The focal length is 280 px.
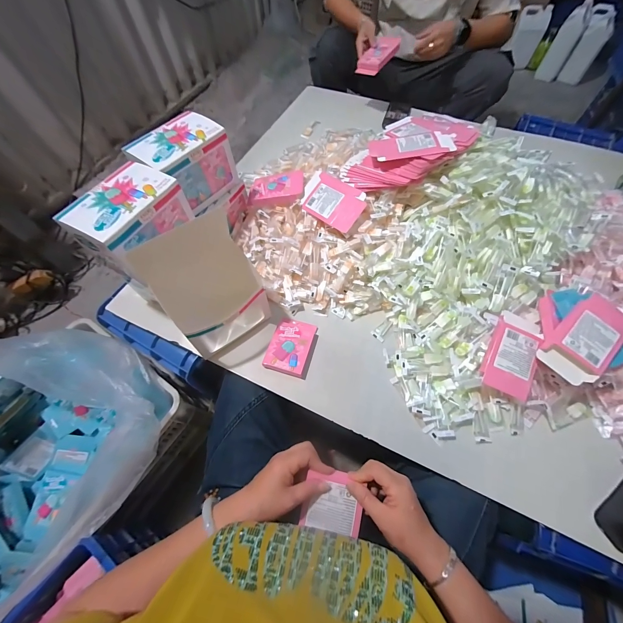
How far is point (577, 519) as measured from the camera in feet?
1.499

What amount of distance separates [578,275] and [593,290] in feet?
0.126

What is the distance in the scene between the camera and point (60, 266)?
1106 millimetres

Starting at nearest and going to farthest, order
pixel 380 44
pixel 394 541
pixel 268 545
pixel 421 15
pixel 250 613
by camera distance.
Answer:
pixel 250 613, pixel 268 545, pixel 394 541, pixel 380 44, pixel 421 15

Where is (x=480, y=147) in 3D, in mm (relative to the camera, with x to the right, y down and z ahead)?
(370, -357, 608)

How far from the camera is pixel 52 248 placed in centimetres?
107.4

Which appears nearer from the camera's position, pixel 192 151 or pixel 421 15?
pixel 192 151

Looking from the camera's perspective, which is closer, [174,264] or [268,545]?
[268,545]

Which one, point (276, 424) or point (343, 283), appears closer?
point (276, 424)

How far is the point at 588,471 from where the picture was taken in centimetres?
49.0

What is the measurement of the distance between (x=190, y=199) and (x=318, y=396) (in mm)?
486

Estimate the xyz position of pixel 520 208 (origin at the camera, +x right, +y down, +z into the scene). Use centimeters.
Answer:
(42.4, -20.9, 56.5)

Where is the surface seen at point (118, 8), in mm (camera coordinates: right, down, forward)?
(-836, -1316, 1210)

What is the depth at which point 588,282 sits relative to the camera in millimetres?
564

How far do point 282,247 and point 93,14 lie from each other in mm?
1411

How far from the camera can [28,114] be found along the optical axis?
1.024 m

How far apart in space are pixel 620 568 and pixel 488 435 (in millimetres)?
249

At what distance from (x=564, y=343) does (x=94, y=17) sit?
1.929 meters

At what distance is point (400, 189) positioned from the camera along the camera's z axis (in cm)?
65.0

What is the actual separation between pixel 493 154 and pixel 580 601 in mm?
1104

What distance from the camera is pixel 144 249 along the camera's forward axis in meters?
0.398

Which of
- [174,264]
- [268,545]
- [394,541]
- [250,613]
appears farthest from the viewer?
[174,264]

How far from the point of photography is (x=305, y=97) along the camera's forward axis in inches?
42.19
